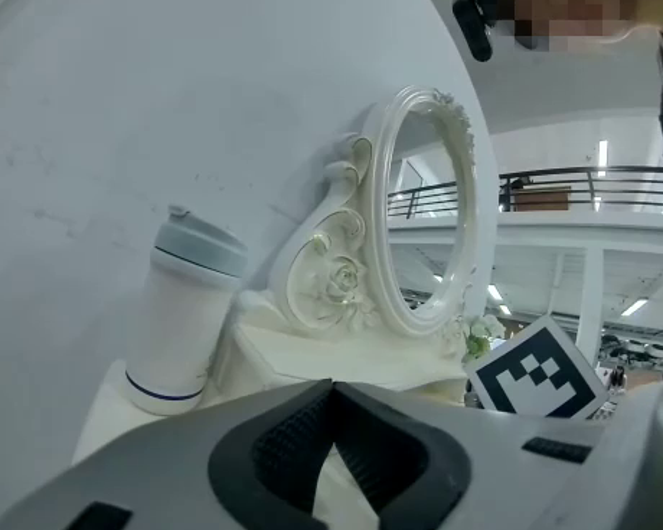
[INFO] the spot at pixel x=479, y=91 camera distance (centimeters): 318.1
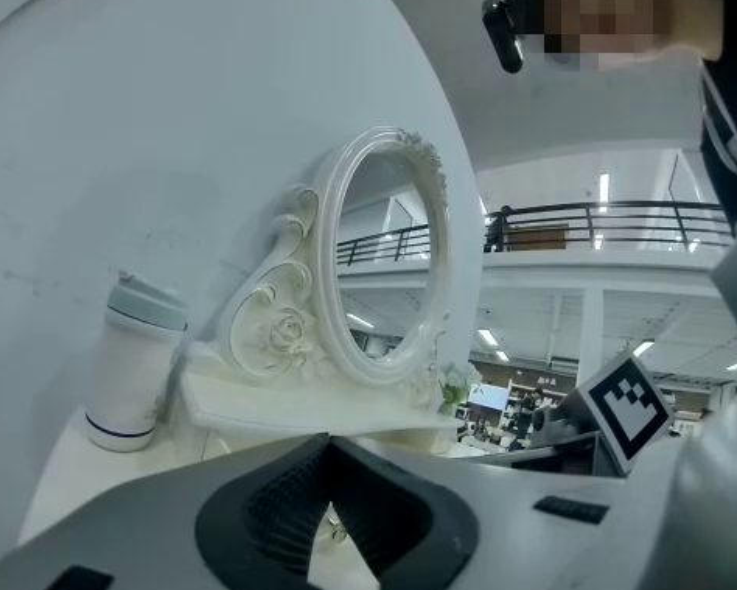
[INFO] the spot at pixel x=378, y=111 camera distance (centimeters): 62.6
